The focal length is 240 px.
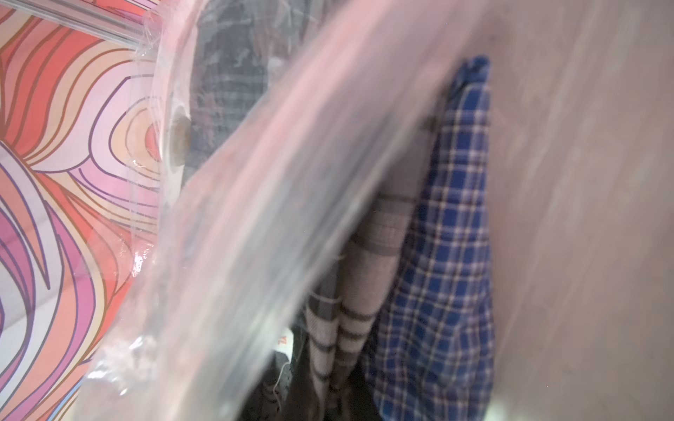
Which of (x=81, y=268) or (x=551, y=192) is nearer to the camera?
(x=551, y=192)

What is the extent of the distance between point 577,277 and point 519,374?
0.118 feet

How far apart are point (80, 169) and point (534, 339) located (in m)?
0.652

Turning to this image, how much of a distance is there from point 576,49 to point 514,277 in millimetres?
63

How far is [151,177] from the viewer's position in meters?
0.515

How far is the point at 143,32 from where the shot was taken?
48.1 centimetres

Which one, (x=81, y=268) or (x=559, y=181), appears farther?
(x=81, y=268)

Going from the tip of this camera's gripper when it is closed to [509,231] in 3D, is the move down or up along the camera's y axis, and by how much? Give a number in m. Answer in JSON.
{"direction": "up", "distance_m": 0.044}

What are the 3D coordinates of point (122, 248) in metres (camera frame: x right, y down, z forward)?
(-0.424, 0.074, 0.485)

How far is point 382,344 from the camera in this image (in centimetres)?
8.6

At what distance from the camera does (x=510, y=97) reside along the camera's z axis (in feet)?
0.240

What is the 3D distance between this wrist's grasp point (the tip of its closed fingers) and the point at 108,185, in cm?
58.3

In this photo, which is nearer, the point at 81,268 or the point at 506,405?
the point at 506,405

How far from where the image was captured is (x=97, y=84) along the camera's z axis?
1.482 feet

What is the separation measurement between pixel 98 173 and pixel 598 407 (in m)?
0.663

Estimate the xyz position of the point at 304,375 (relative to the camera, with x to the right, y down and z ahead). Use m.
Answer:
(-0.007, 0.045, 0.070)

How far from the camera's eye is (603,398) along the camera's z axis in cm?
6.5

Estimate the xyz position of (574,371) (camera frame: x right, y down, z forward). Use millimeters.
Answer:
(72, 44, 69)

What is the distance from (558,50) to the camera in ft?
0.216

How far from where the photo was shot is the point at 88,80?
443 millimetres

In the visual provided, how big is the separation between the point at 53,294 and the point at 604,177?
0.687 meters

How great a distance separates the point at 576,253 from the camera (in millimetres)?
66

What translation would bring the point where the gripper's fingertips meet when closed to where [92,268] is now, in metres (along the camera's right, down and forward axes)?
(-0.457, 0.055, 0.361)

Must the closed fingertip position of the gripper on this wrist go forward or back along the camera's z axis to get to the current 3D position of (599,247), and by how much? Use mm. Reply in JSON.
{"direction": "back", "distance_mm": 32}

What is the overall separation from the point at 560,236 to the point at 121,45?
705 mm
